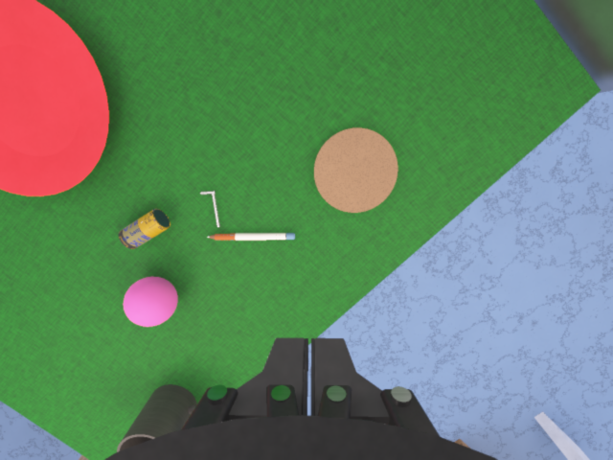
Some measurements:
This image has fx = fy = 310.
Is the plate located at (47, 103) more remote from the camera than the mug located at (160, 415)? no
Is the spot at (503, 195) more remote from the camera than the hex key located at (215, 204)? yes
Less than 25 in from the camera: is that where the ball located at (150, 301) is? yes
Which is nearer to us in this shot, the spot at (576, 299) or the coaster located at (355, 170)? coaster located at (355, 170)
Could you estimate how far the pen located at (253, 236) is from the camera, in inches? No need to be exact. 14
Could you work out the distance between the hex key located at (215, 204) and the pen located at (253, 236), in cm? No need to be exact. 6
